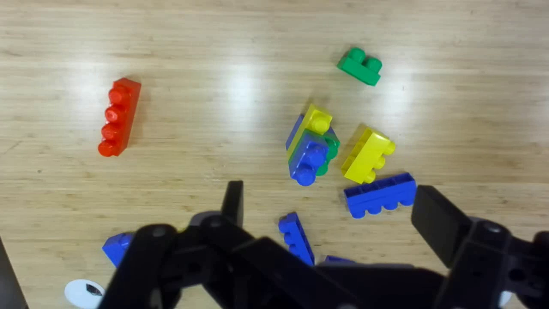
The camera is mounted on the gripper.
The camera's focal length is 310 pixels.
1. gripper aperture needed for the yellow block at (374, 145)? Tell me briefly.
The estimated width of the yellow block at (374, 145) is 60 millimetres.
